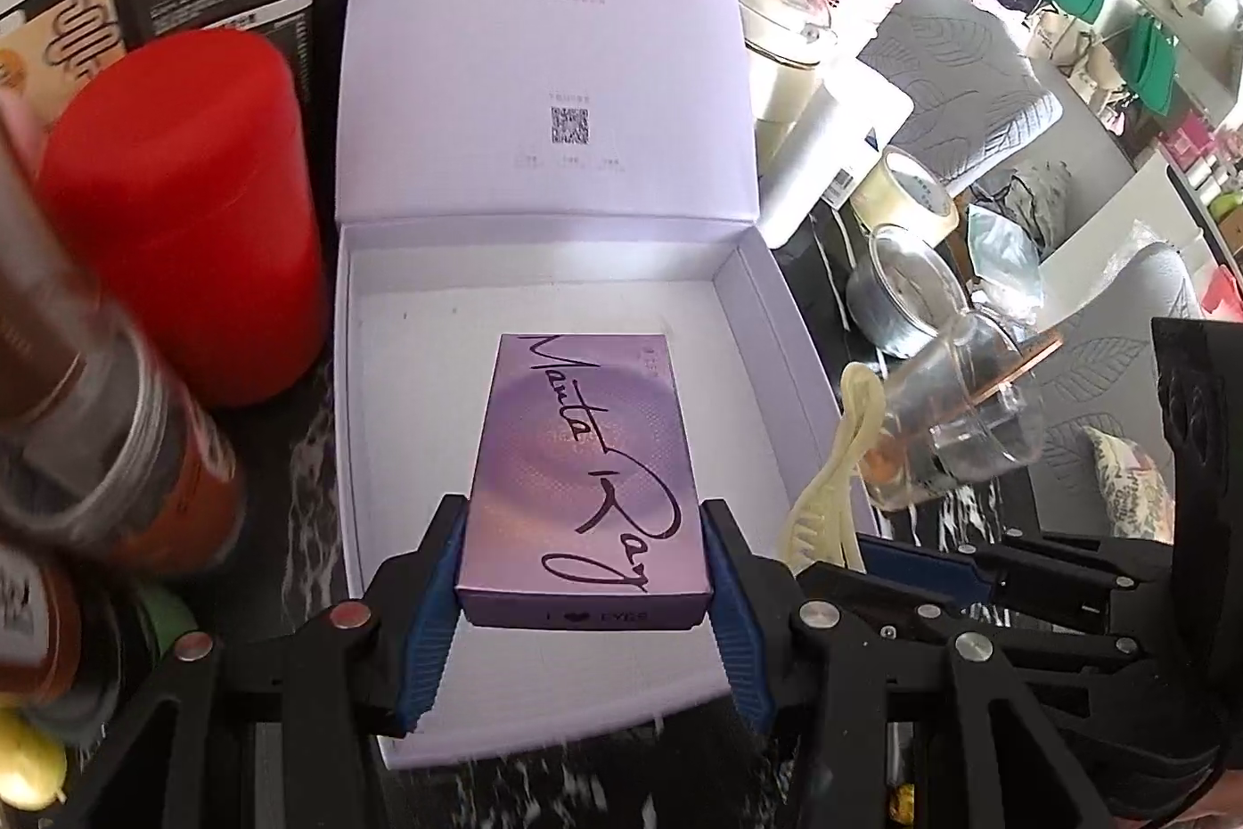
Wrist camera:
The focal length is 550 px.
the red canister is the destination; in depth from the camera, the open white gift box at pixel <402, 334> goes closer
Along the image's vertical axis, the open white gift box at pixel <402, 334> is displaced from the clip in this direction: up.
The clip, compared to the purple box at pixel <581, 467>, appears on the right side in the image.
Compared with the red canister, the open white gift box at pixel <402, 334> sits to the right in the photo.
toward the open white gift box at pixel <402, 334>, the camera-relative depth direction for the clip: farther
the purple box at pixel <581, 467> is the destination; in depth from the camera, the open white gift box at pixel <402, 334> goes closer
